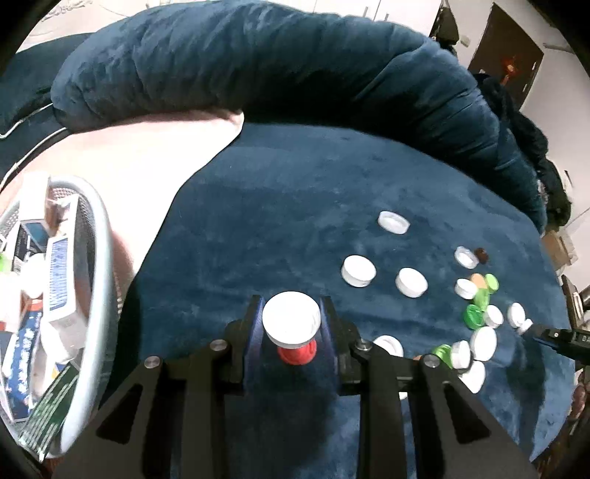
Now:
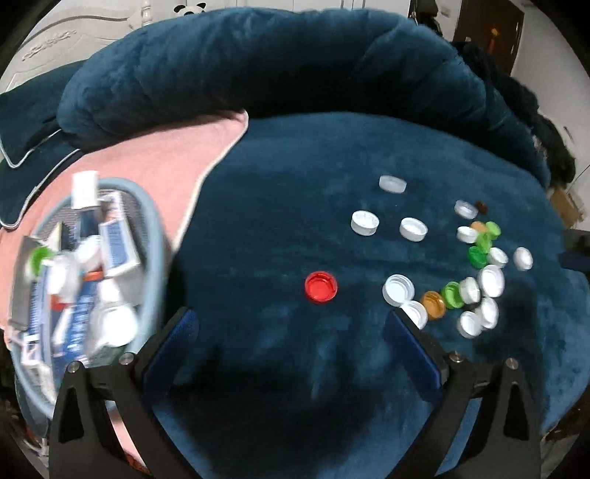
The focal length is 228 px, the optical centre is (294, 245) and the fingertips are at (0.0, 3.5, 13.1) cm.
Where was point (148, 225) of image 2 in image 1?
[94, 250]
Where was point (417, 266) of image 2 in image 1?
[410, 327]
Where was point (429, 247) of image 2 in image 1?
[426, 305]
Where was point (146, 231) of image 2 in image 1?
[92, 257]
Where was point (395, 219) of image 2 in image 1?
[391, 267]
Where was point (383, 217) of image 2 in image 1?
[379, 263]
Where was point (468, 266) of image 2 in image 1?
[463, 326]
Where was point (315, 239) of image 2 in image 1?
[297, 283]
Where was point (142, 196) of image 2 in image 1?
[97, 208]
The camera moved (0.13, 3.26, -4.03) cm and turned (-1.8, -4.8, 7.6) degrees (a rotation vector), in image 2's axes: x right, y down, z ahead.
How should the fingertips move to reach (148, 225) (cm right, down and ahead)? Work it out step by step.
Same point in image 1: (94, 250)
Lens distortion: too large to triangulate
Depth ≈ 15.3 cm
Right of the camera ≈ -11.6 cm
Down from the camera ≈ -1.6 cm
From the fingertips = (right, down, depth) − fingertips = (-11.6, -1.6, 15.3) − (0.0, 3.5, 13.1) = (-11.6, -5.1, 2.2) cm
Between the fingers? no
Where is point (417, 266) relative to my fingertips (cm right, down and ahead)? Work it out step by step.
Same point in image 1: (410, 327)
Lens distortion: too large to triangulate
Depth ≈ 22.2 cm
Right of the camera ≈ 13.4 cm
Down from the camera ≈ 2.3 cm
From the fingertips = (right, down, depth) − fingertips = (13.4, 2.3, 22.2) − (0.0, 3.5, 13.1) = (13.4, -1.2, 9.1) cm
Between the fingers? no
